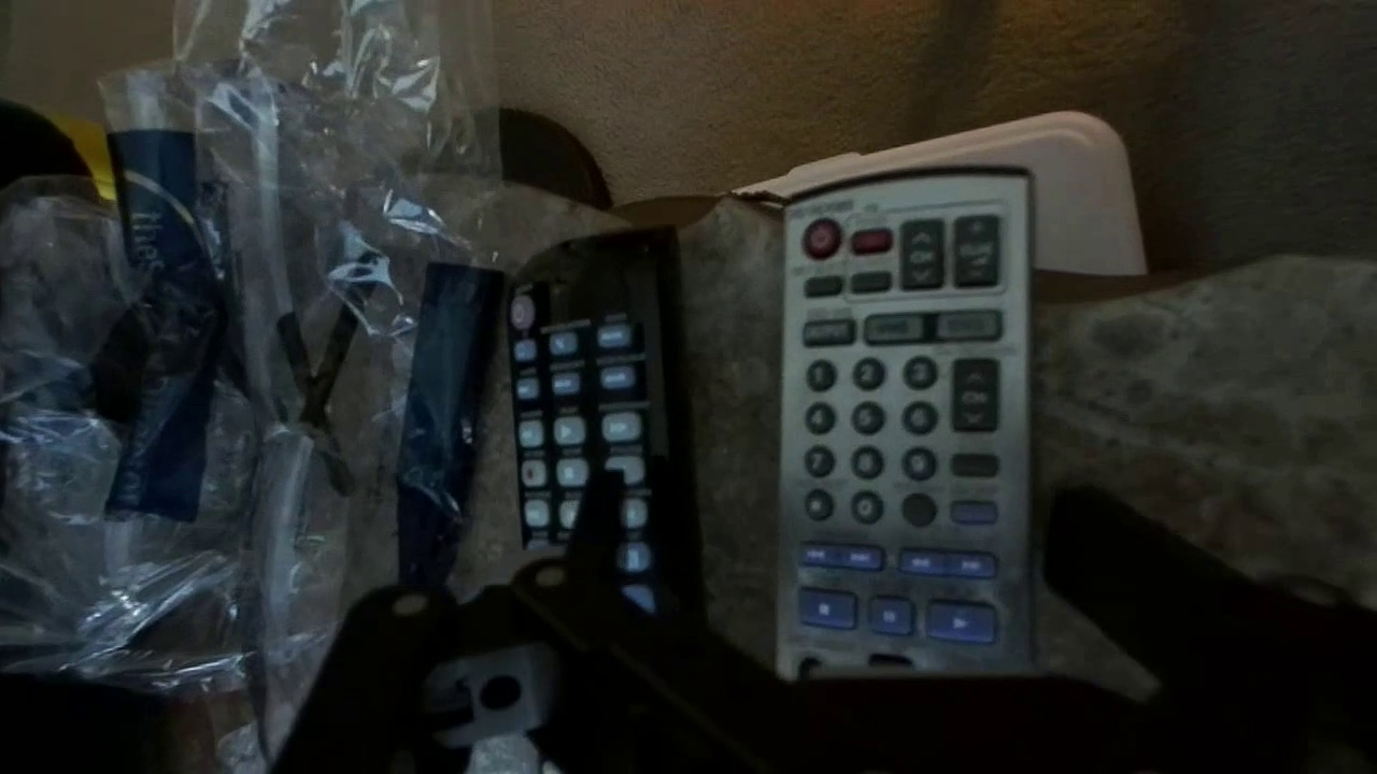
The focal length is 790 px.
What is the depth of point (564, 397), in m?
0.19
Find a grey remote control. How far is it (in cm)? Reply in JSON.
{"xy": [906, 460], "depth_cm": 16.1}
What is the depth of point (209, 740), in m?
0.29
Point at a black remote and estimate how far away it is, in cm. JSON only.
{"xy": [595, 337], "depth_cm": 19.1}
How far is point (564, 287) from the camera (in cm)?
19.5
